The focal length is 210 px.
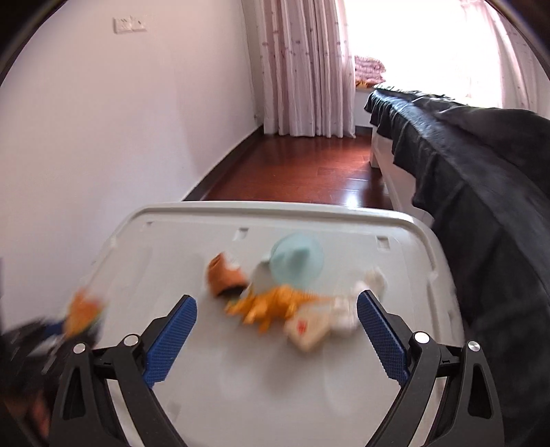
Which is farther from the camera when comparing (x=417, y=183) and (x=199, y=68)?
(x=199, y=68)

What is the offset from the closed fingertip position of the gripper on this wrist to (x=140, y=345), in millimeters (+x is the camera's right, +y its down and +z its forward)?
(-52, 4, -70)

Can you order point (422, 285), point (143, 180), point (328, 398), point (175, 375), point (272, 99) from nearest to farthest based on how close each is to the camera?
1. point (328, 398)
2. point (175, 375)
3. point (422, 285)
4. point (143, 180)
5. point (272, 99)

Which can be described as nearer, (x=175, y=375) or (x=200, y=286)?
(x=175, y=375)

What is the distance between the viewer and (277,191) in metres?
1.116

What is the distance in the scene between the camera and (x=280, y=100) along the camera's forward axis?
4.978ft

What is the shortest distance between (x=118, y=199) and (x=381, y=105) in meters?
1.095

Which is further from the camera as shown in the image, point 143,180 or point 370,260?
point 143,180

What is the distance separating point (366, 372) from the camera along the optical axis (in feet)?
0.568

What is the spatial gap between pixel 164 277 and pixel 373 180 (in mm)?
1169

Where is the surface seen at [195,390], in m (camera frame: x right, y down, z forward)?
(-0.088, 0.164, 0.173)

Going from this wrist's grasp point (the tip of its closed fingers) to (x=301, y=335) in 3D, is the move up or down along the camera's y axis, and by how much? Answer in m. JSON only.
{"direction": "down", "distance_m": 0.056}

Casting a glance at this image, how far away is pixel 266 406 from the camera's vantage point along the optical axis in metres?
0.160

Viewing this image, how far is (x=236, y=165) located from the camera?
1.406 metres

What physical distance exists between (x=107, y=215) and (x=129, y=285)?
45.1 centimetres

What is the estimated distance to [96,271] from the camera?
0.306 meters

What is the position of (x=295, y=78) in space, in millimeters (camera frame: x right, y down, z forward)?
(153, -1290, 1350)

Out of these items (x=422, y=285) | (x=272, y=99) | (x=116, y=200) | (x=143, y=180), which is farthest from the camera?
(x=272, y=99)

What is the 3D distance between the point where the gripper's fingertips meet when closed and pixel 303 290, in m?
0.135

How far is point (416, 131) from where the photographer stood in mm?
409

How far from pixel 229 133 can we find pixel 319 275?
1339 millimetres

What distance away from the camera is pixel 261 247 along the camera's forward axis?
1.041 ft

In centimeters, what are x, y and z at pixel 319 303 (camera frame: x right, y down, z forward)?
(4.5, 6.9, 21.2)

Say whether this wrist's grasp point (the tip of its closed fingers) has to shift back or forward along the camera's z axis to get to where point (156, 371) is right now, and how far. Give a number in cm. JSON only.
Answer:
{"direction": "back", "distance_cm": 7.0}

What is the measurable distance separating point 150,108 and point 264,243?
2.568 feet

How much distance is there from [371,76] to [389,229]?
184.0 cm

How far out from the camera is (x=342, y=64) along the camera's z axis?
1.184m
